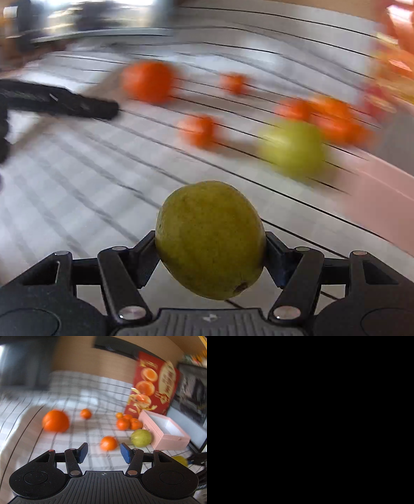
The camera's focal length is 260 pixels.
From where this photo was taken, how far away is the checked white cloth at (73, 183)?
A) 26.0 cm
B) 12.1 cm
A)
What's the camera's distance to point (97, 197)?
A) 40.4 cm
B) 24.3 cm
B)
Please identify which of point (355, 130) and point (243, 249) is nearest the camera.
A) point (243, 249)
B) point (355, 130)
A)
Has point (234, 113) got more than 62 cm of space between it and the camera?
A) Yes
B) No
B)
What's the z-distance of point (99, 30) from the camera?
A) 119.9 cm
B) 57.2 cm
B)
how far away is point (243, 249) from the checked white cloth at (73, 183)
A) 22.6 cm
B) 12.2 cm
A)
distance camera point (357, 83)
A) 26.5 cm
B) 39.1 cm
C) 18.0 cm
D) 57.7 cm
B)
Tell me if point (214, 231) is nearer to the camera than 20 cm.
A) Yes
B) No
A)
